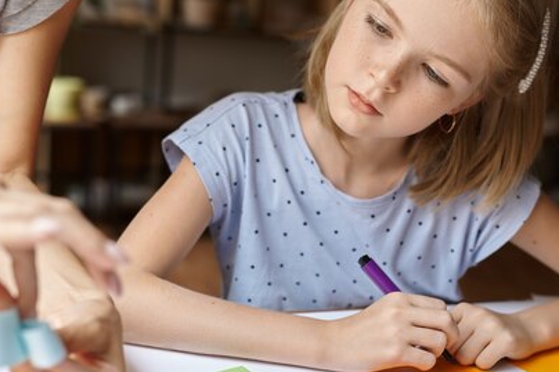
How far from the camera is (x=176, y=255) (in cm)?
107

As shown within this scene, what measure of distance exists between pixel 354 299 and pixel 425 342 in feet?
1.16

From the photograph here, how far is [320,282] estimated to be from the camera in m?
1.25

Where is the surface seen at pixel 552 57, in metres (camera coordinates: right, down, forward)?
(0.40, -0.19, 1.27)

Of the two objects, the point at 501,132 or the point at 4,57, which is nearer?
the point at 4,57

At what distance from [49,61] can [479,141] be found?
613 millimetres

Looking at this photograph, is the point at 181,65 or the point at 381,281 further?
the point at 181,65

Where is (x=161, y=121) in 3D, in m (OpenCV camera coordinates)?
(-0.50, -0.28, 3.65)

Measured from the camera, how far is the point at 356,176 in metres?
1.26

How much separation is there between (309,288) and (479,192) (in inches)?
11.4

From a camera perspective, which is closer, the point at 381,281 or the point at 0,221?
the point at 0,221

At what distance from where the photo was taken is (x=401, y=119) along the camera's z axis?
1066 mm

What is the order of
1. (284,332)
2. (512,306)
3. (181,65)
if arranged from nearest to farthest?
(284,332)
(512,306)
(181,65)

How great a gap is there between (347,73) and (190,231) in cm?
28

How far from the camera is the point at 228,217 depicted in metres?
1.21

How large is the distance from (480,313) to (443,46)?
0.32 m

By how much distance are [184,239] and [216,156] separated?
132 mm

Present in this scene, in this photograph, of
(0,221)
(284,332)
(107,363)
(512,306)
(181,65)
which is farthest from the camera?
(181,65)

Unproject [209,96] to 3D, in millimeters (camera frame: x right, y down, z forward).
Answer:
(-338, -435, 4149)

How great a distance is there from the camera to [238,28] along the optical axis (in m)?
3.92

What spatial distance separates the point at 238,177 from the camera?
3.91ft

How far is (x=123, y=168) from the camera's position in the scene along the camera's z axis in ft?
13.3

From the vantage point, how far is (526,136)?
1.26 metres
